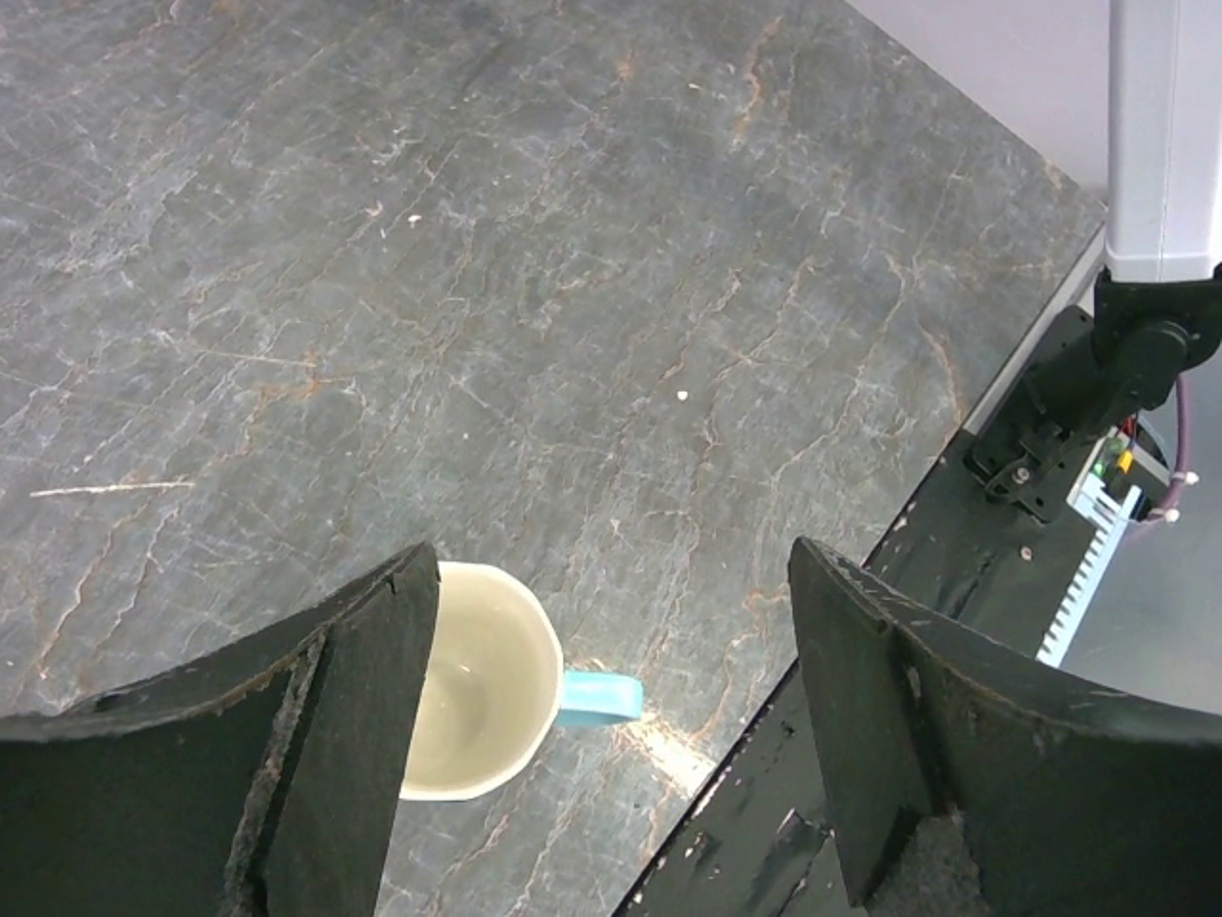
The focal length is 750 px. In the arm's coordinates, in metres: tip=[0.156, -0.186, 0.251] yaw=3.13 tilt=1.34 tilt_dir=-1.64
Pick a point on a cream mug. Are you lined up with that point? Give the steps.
Cream mug: at (499, 686)
Spot straight below the gripper: (525, 687)
Gap right in the picture ≈ -0.007 m
Gap up in the picture ≈ 0.008 m
Picture right, in the arm's axes = (cos(yaw), sin(yaw)) = (cos(3.13), sin(3.13)) = (-1.000, 0.012)
Picture up, in the arm's axes = (-sin(yaw), cos(yaw)) = (-0.012, -1.000)
Move = gap right × picture right + gap up × picture up = -0.007 × (-1.000, 0.012) + 0.008 × (-0.012, -1.000) = (0.007, -0.008) m
Target = tip + move = (0.156, -0.186) + (0.007, -0.008) = (0.163, -0.194) m
Distance to move = √(0.007² + (-0.008)²) = 0.011 m
Lined up (within 0.02 m)? 0.011 < 0.02, so yes
